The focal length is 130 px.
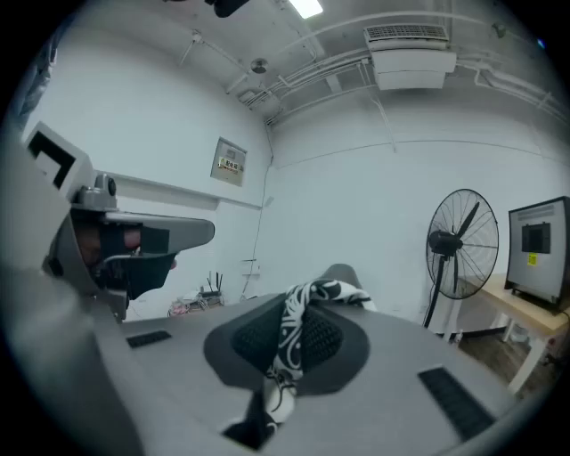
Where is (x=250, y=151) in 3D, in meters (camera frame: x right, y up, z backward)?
(-0.583, 1.169, -1.893)

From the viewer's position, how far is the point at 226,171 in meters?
1.612

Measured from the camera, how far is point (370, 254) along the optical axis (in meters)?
1.310

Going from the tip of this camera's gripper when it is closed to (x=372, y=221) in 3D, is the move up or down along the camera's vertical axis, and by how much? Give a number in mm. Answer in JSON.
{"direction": "up", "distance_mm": 114}

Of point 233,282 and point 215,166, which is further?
point 233,282

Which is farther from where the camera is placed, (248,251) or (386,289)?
(248,251)

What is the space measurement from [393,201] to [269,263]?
1846 millimetres

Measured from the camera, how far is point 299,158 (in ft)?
6.339

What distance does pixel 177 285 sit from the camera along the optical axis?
3.795ft

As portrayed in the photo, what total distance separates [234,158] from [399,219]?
2176mm

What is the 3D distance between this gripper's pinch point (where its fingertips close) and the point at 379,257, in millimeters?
1530

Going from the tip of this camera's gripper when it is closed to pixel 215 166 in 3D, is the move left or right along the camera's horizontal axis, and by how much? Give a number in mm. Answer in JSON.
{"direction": "left", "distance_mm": 906}

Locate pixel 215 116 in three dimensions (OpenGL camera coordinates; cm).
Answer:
(-97.3, 147.6, -135.8)

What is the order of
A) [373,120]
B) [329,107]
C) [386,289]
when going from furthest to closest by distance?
[329,107] > [373,120] > [386,289]

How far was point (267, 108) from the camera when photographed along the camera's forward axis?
1.875 metres

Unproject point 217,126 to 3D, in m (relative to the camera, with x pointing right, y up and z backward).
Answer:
(-0.933, 1.326, -1.419)

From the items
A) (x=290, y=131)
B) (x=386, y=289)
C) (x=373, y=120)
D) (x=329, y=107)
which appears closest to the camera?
(x=386, y=289)

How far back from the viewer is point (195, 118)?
3.822 ft

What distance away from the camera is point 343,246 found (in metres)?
1.480

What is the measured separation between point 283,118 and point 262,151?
0.840 m

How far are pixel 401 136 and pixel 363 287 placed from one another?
1.841 meters

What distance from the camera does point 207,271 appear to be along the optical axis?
1.455 meters

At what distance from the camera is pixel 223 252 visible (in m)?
1.621

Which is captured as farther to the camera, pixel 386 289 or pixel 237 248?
pixel 237 248

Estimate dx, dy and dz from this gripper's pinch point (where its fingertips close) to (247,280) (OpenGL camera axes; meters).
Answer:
(-0.606, -0.742, -1.777)

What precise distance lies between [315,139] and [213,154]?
1.460 metres

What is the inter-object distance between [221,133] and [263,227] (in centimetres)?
152.6
